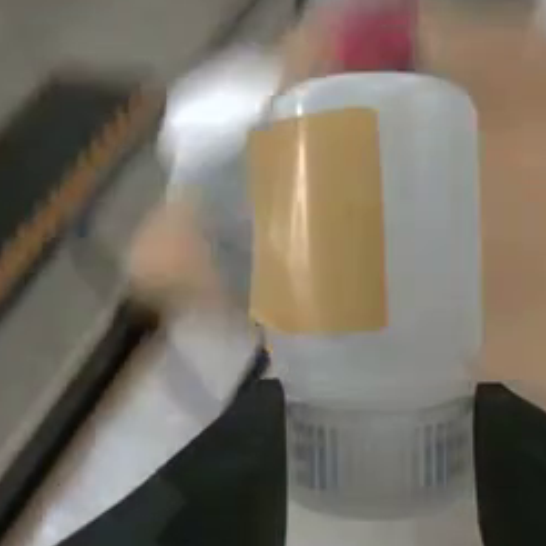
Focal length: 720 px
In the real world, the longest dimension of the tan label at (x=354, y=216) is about 3 cm.
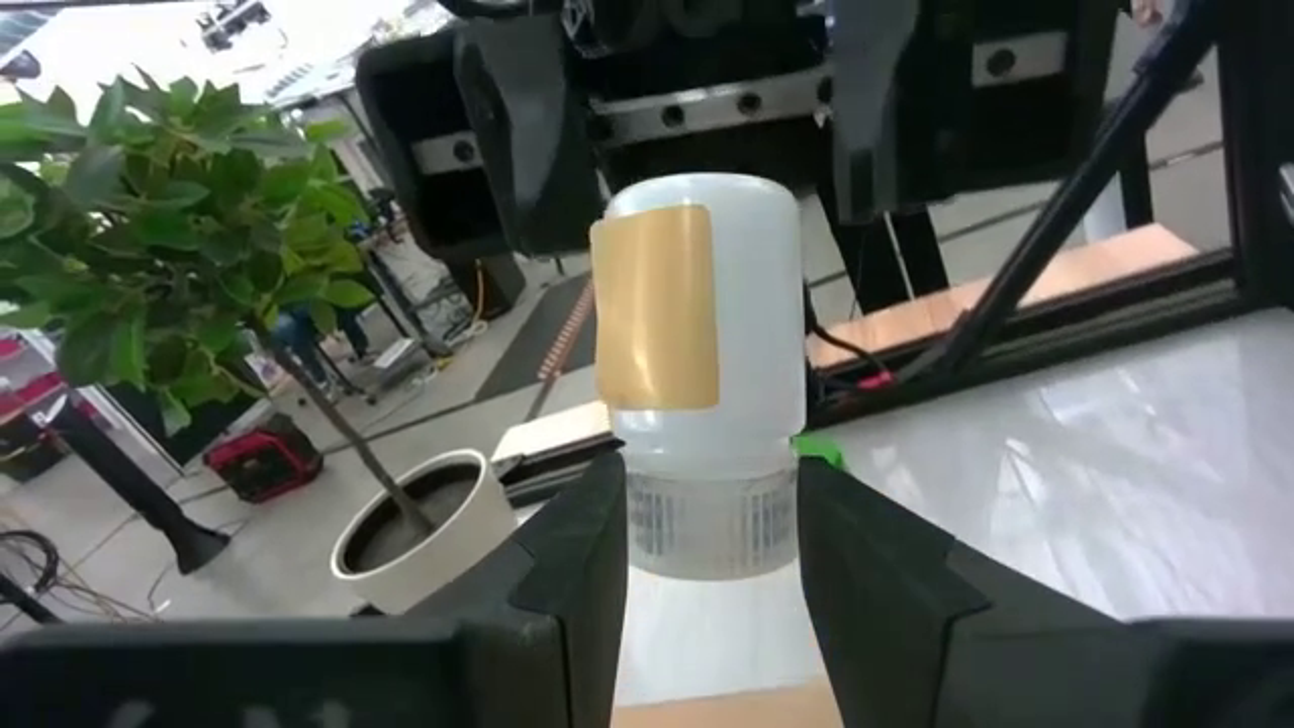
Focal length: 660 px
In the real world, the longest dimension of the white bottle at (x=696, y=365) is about 6 cm.
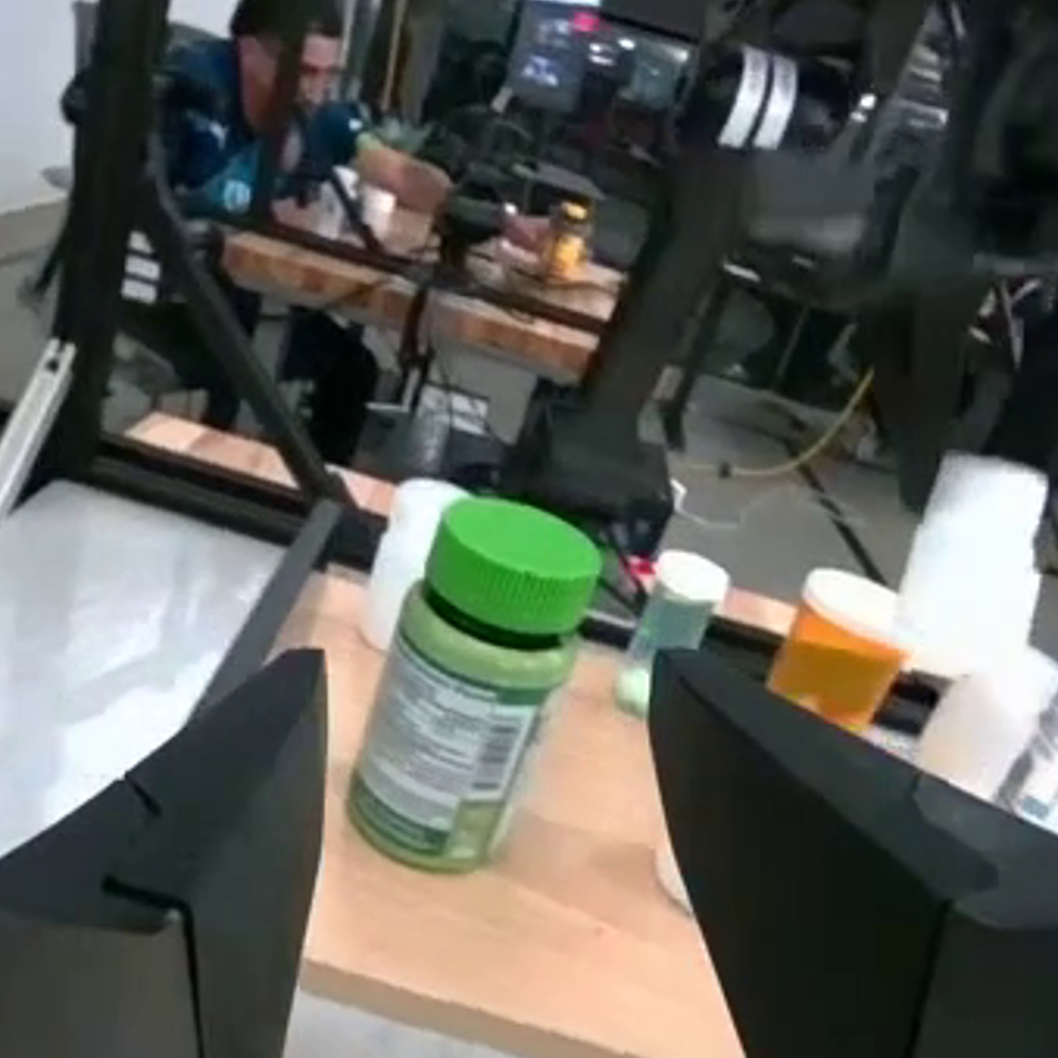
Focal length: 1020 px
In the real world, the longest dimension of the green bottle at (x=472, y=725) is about 10 cm.
